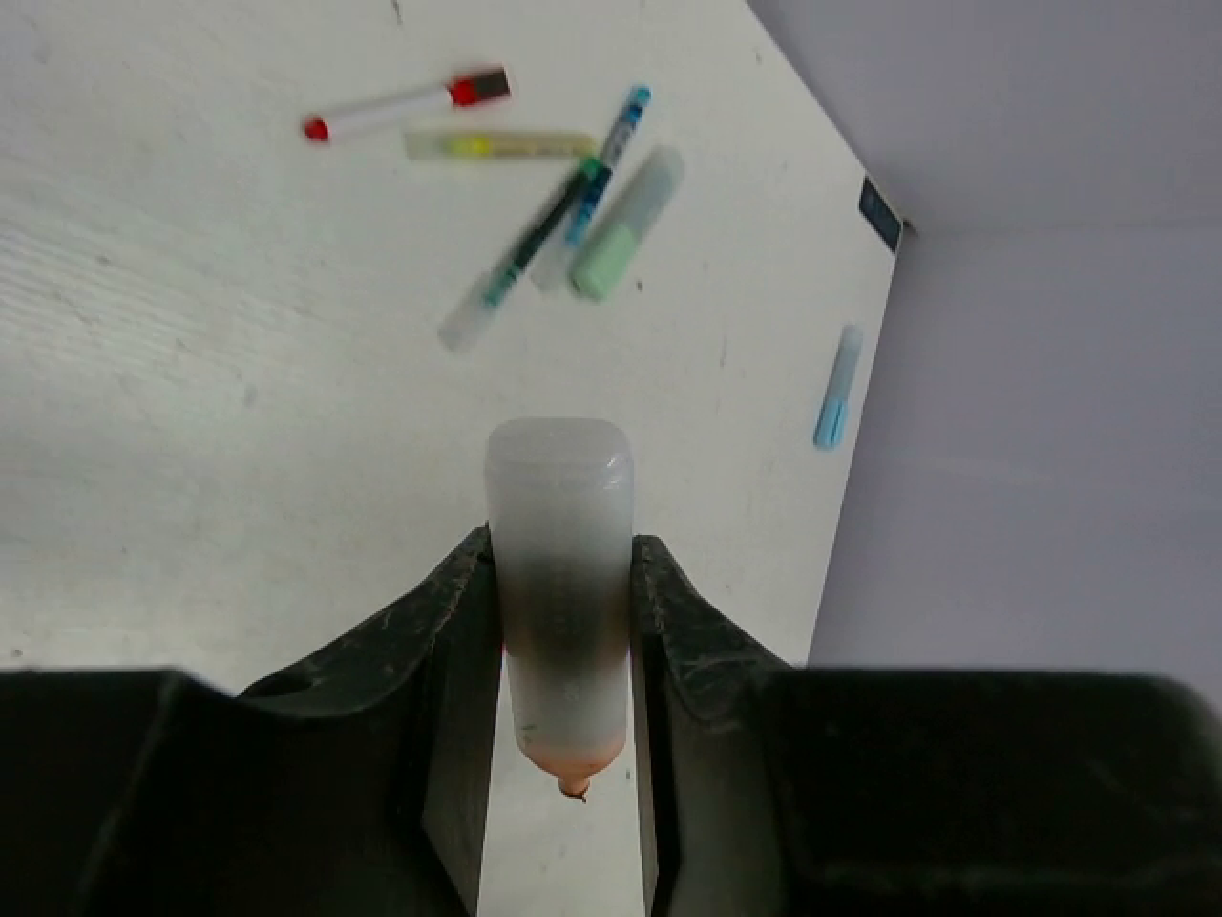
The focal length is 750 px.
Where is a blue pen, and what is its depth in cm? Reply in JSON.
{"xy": [829, 430], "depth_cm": 69.0}
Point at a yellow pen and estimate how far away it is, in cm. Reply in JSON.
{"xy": [455, 144], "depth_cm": 34.8}
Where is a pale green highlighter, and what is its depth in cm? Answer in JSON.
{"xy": [604, 258], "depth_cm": 42.1}
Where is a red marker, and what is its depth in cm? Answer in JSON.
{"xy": [468, 90], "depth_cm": 34.3}
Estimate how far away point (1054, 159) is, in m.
0.619
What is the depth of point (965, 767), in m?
0.031
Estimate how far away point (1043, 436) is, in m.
0.708
